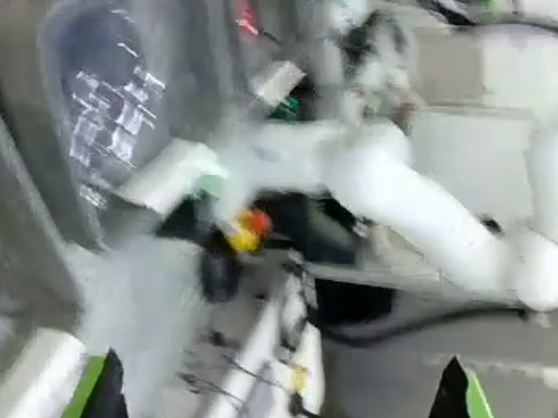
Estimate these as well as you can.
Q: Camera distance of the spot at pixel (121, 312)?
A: Somewhere near 0.907m.
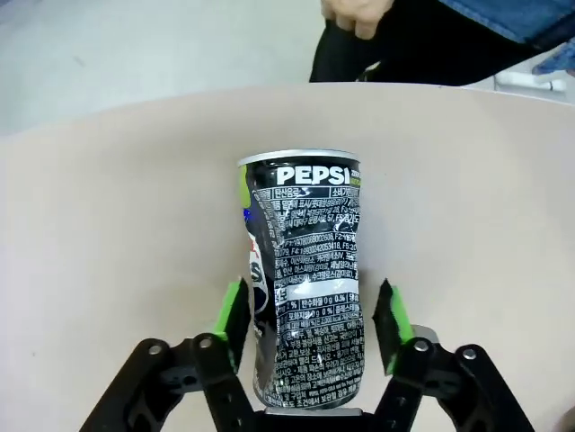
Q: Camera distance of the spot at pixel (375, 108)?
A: Somewhere near 0.163m.
